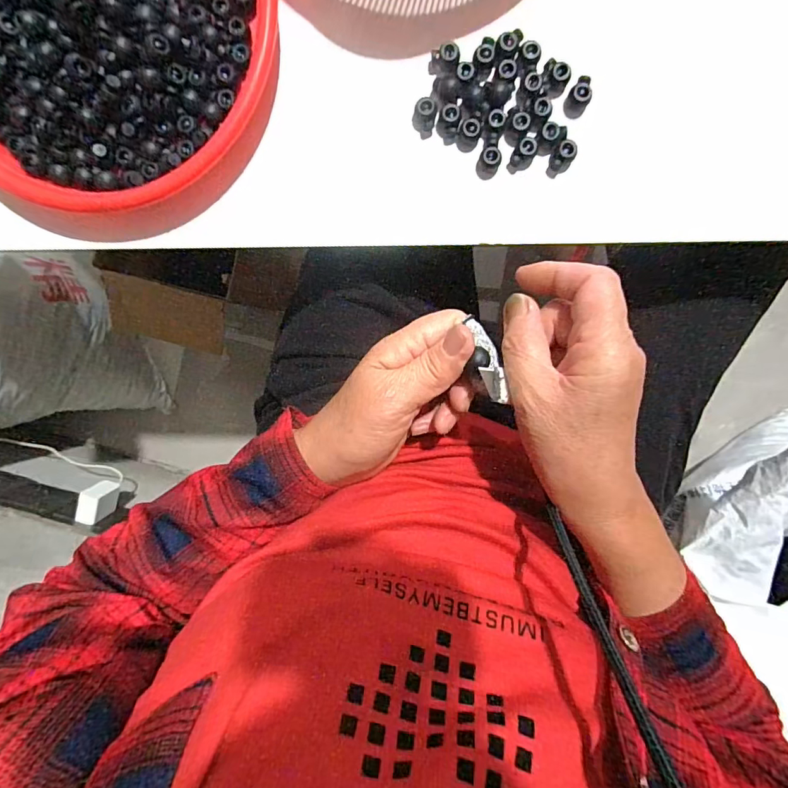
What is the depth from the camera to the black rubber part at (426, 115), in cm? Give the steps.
Opposite edges: (430, 97), (421, 138)
Actual size parallel to the image plane: about 2.9 cm
Size in the image = sqrt((430 - 421)^2 + (138 - 97)^2) = 42 px
Focal length: about 440 px
Distance from the camera = focal length * actual size / size in the image = 440 * 2.9 / 42 = 30.4 cm
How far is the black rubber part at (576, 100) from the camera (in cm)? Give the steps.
Opposite edges: (589, 77), (568, 118)
Actual size parallel to the image plane: about 3.1 cm
Size in the image = sqrt((589 - 568)^2 + (118 - 77)^2) = 46 px
Distance from the camera = focal length * actual size / size in the image = 440 * 3.1 / 46 = 29.7 cm
